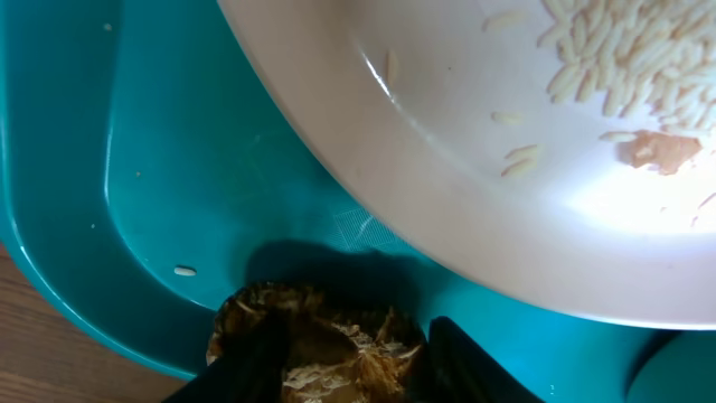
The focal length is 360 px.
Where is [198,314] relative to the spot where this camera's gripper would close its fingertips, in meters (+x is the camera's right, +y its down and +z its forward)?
(-0.048, 0.000, 0.014)

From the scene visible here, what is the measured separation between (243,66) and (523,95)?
5.7 centimetres

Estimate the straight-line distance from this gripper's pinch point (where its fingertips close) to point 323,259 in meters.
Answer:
0.021

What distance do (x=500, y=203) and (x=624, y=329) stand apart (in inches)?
2.60

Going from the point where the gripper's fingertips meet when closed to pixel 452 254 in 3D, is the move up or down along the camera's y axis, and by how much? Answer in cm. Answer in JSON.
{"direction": "up", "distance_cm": 2.3}

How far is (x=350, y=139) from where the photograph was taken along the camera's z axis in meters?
0.068

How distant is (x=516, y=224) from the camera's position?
81 millimetres

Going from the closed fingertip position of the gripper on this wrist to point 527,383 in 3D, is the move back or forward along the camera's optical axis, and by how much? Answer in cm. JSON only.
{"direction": "forward", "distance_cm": 2.7}

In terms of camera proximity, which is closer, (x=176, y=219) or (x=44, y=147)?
(x=44, y=147)

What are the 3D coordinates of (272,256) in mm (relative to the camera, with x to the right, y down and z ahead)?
(-24, 15, 99)

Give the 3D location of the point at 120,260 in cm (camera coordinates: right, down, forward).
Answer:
(-6.5, 1.6, 9.8)

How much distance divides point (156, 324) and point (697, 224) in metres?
0.141

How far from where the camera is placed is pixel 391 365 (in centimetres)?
8.3

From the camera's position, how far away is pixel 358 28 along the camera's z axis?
0.066m

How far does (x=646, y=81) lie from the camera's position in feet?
0.226

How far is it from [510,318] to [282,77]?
93 millimetres

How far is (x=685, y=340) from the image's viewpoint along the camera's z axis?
0.328ft

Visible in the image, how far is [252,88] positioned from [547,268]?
7.5 centimetres

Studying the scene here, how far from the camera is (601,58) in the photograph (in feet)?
0.221

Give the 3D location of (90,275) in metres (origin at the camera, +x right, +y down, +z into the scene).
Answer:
(-0.069, 0.019, 0.092)

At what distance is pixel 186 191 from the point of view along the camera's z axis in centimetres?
9.0

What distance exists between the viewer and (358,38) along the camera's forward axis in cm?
6.7

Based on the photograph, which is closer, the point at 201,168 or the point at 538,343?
the point at 201,168

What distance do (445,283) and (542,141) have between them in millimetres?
46
